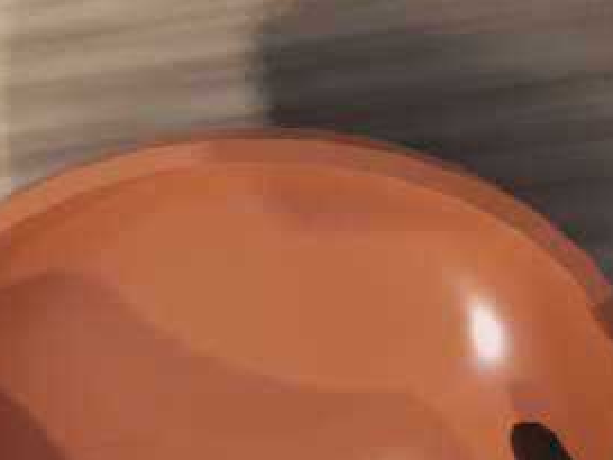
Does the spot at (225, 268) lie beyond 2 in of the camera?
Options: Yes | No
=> Yes
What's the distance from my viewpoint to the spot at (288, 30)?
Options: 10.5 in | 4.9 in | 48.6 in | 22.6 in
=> 4.9 in
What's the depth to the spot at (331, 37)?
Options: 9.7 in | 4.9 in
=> 4.9 in
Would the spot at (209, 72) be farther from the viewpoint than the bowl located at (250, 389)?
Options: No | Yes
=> No
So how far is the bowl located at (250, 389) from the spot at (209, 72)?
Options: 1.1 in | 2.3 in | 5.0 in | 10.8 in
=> 2.3 in
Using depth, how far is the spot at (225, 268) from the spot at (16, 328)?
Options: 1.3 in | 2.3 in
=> 1.3 in
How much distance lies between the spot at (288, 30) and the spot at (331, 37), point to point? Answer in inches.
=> 0.2 in
